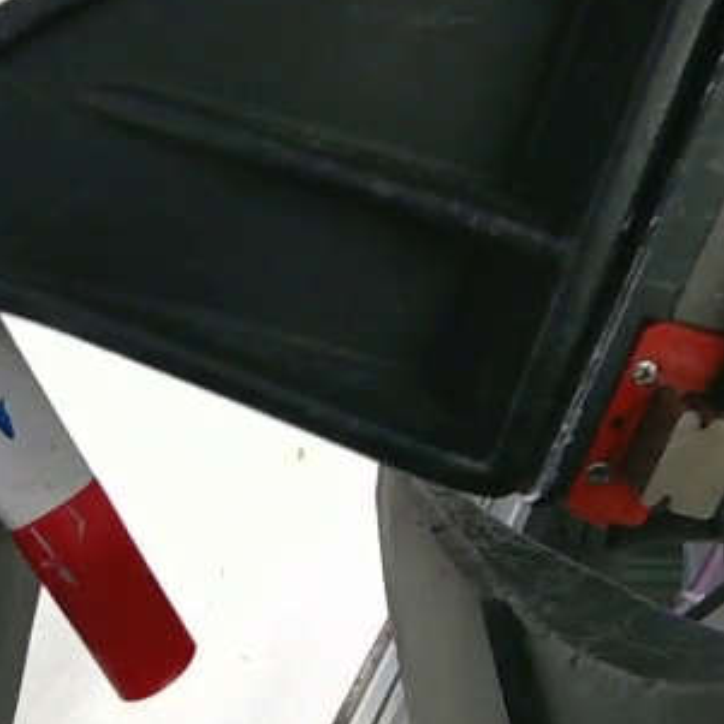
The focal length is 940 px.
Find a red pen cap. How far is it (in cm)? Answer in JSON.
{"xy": [80, 549], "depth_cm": 11.9}
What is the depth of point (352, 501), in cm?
37.1
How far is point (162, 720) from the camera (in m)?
0.301
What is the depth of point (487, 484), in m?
0.090
